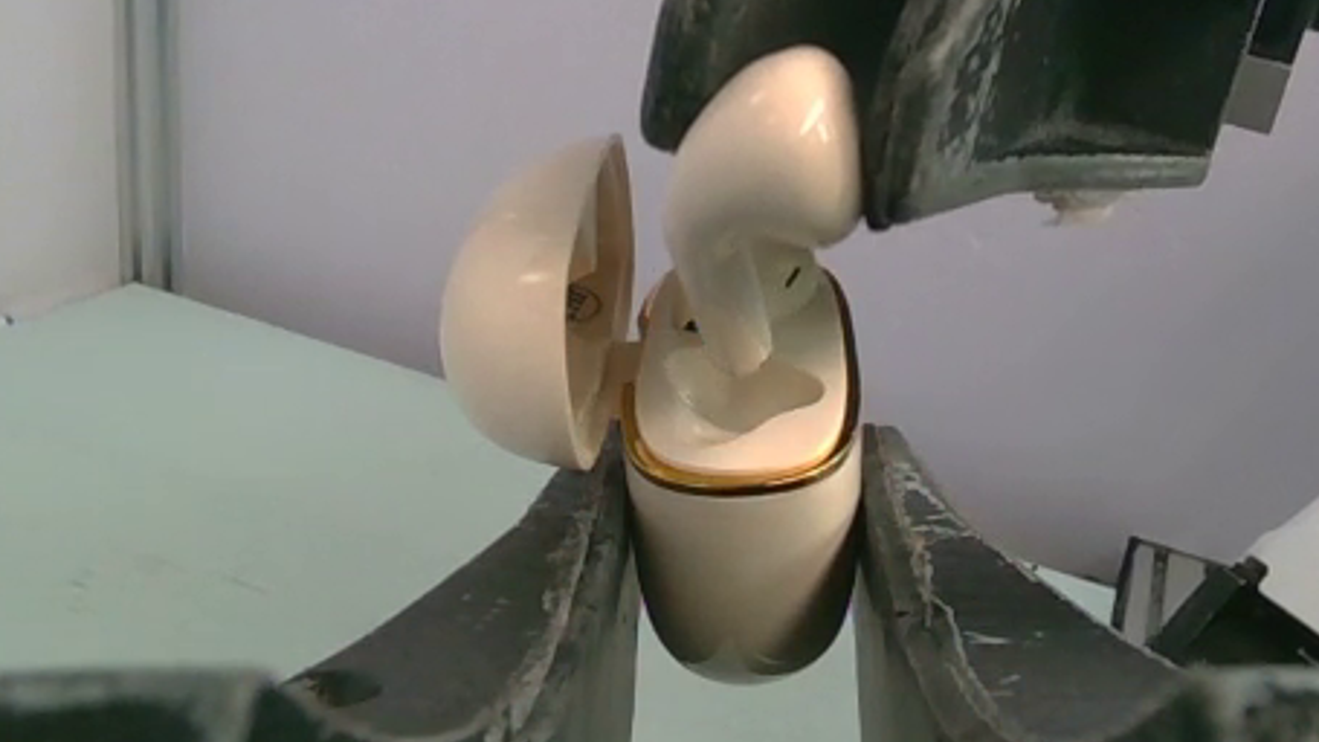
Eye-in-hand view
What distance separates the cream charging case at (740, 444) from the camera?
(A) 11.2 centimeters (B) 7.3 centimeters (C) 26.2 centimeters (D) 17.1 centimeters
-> (A) 11.2 centimeters
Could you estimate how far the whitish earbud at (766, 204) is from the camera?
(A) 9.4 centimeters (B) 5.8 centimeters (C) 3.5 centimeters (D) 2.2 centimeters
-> (A) 9.4 centimeters
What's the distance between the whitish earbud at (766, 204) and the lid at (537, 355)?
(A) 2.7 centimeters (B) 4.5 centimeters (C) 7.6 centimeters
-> (A) 2.7 centimeters
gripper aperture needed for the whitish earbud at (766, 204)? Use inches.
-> 0.5 inches.
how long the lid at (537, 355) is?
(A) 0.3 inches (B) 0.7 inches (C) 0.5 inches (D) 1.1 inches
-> (D) 1.1 inches
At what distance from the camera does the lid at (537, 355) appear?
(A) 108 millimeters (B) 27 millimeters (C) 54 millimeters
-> (A) 108 millimeters
